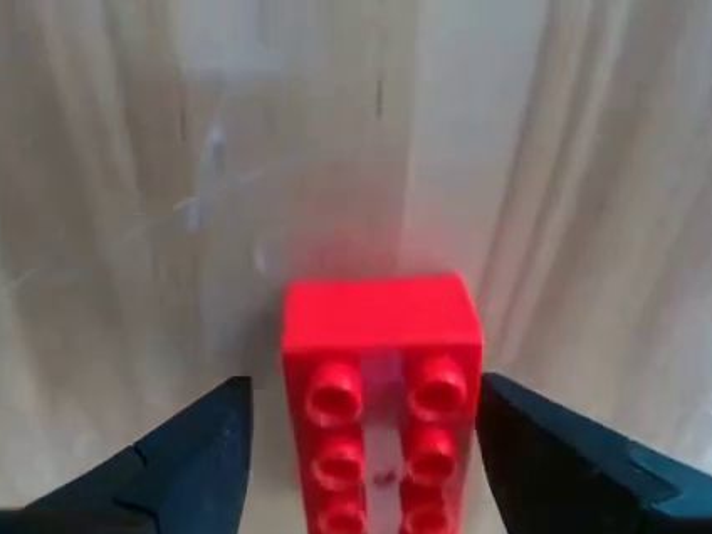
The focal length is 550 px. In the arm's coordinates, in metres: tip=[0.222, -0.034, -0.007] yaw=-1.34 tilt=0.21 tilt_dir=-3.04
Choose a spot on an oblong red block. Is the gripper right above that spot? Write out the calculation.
Oblong red block: pixel (378, 422)
Spot straight below the gripper: (370, 397)
Gap right in the picture ≈ 0.000 m
Gap up in the picture ≈ 0.006 m, ignoring height (the point only appears below the landing spot because of the viewpoint)
Picture right, in the arm's axes = (cos(yaw), sin(yaw)) = (cos(-1.34), sin(-1.34)) = (0.229, -0.973)
Picture up, in the arm's axes = (-sin(yaw), cos(yaw)) = (0.973, 0.229)
Move = gap right × picture right + gap up × picture up = 0.000 × (0.229, -0.973) + 0.006 × (0.973, 0.229) = (0.006, 0.001) m
Goal = tip + move = (0.222, -0.034) + (0.006, 0.001) = (0.228, -0.033) m
Length of the move = √(0.006² + 0.001²) = 0.006 m
Lined up (within 0.02 m)? 0.006 < 0.02, so yes
